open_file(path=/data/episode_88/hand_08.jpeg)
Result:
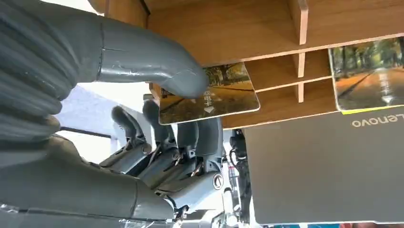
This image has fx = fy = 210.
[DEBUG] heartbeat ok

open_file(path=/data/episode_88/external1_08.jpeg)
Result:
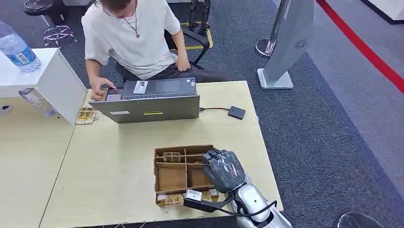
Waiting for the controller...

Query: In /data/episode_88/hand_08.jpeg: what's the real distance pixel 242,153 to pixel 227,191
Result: 0.39 m
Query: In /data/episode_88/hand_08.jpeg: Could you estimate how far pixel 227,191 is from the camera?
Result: 1.95 m
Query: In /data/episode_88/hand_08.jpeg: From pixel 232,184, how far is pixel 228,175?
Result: 0.09 m
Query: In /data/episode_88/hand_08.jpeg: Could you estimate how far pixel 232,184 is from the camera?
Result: 1.96 m
